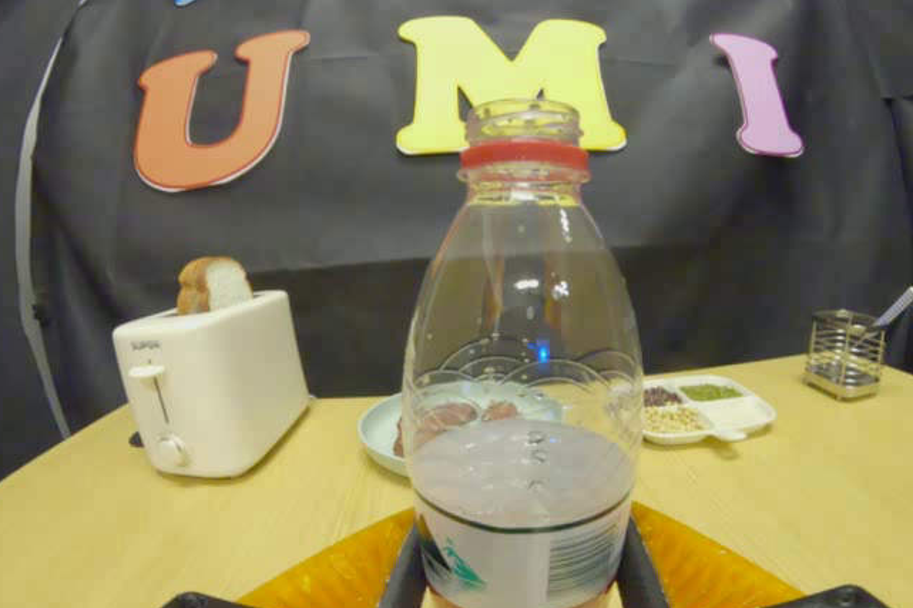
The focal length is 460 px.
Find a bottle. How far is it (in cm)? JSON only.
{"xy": [520, 429], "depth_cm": 9.2}
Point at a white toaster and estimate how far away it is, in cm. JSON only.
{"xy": [210, 365], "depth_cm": 31.4}
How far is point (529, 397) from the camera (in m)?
0.093
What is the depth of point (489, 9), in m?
0.577
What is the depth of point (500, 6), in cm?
57.9
